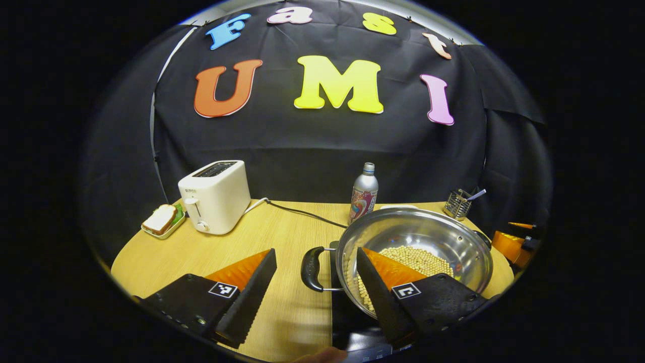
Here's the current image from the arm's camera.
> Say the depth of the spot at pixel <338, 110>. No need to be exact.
55cm from the camera.
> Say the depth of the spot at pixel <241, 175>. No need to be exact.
43cm from the camera.
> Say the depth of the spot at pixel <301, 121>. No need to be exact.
56cm from the camera.
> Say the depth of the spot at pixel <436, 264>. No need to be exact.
21cm from the camera.
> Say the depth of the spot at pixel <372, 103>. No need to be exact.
53cm from the camera.
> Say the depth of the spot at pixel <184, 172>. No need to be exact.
55cm from the camera.
